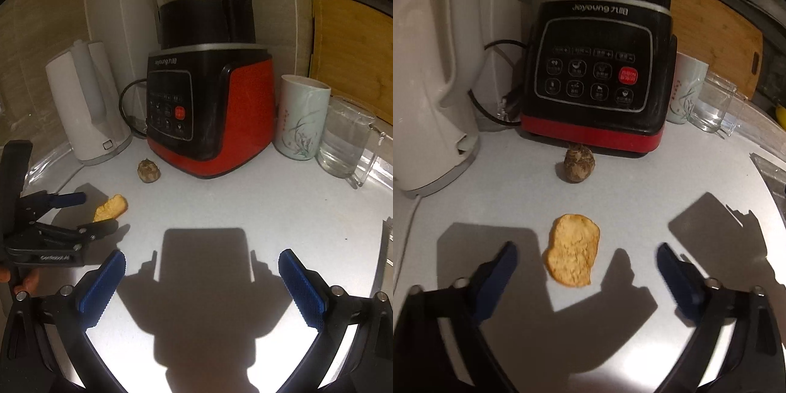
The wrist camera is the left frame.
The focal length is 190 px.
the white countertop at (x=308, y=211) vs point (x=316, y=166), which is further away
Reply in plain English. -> Point (x=316, y=166), by depth.
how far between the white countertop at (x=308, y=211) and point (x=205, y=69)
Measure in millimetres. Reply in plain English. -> Close to 221 millimetres.
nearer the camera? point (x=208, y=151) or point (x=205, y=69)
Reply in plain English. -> That's point (x=205, y=69).
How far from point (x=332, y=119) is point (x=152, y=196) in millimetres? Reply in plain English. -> approx 314 millimetres
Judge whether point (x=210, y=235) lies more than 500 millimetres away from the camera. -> no
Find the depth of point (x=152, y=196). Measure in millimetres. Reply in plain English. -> That's 270 millimetres.
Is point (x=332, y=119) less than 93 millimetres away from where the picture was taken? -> no
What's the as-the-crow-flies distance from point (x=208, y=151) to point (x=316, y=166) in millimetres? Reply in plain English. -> About 199 millimetres apart.
